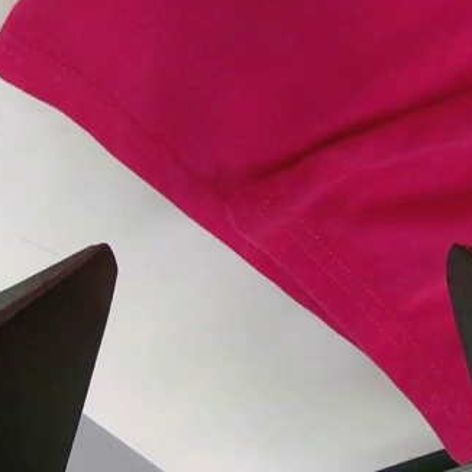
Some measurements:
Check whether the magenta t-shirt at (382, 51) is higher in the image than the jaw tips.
Yes.
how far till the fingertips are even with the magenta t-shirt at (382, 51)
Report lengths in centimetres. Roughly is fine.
Close to 7 cm.
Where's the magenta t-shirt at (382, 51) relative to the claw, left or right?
Looks like right.
